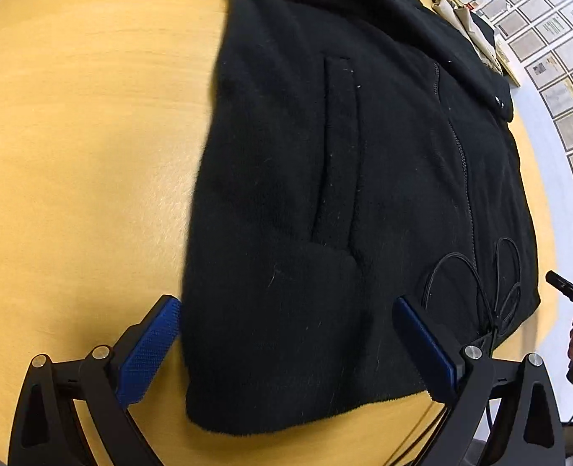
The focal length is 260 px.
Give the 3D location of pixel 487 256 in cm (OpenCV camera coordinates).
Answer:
(20.6, 2.6, 20.6)

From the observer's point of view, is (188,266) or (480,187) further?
(480,187)

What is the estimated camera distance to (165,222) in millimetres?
114

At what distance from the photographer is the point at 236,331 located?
0.114 meters

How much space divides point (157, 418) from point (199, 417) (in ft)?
0.073

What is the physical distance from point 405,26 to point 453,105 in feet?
0.393

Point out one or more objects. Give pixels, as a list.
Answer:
- round desk (69, 136)

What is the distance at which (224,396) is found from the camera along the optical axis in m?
0.105

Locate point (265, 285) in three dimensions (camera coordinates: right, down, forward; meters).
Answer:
(-0.010, 0.026, 0.123)

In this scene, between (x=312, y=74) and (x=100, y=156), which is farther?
(x=312, y=74)

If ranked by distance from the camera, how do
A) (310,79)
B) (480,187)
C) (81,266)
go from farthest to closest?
(480,187)
(310,79)
(81,266)

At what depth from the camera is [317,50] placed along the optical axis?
16.7 centimetres

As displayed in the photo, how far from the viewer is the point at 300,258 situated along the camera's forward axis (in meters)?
0.132

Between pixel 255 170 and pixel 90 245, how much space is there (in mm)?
93

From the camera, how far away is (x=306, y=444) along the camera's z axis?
115mm

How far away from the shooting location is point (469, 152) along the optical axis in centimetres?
23.0

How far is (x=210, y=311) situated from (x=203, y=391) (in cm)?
4.1

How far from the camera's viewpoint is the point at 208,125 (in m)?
0.131
